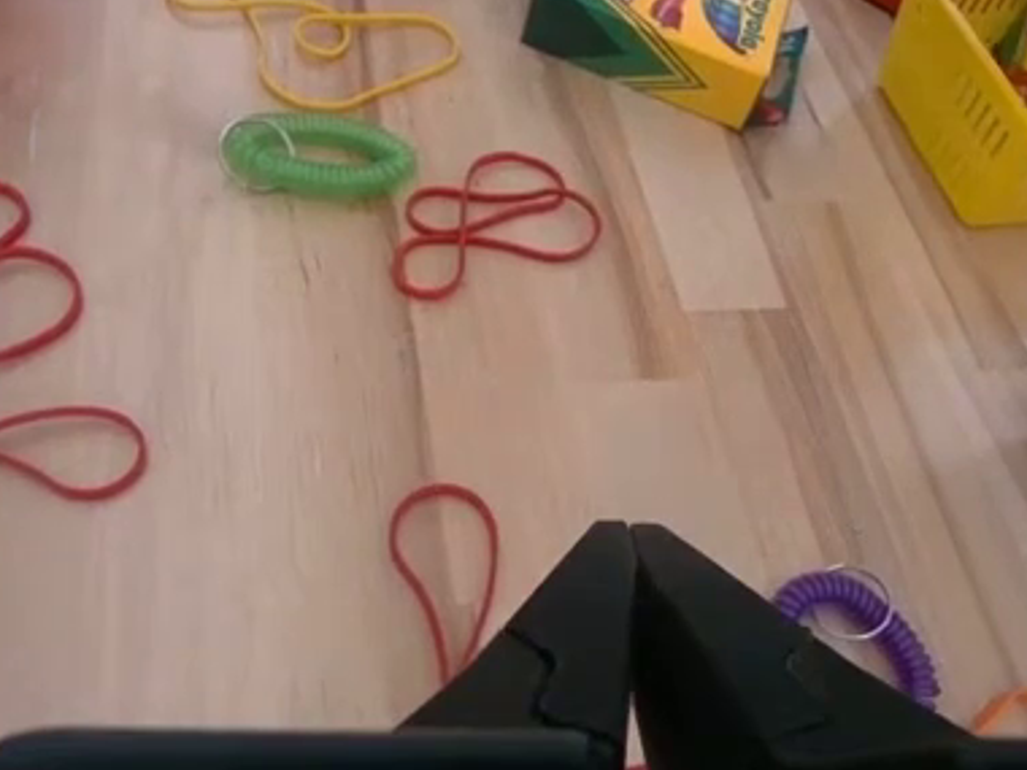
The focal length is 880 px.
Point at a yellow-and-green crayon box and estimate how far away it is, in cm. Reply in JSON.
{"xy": [658, 9], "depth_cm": 34.0}
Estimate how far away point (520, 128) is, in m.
0.33
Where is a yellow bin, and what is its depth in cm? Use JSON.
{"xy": [1017, 174], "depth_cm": 32.8}
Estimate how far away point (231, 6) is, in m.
0.33
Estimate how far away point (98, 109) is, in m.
0.29
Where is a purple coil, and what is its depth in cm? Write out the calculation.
Pixel: (814, 590)
Edge pixels: (793, 579), (934, 670)
Size in the image = sqrt((934 - 793)^2 + (670 - 579)^2) = 168 px
Actual size ≈ 4.8 cm
Distance = focal length * actual size / size in the image = 880 * 4.8 / 168 = 25.1 cm
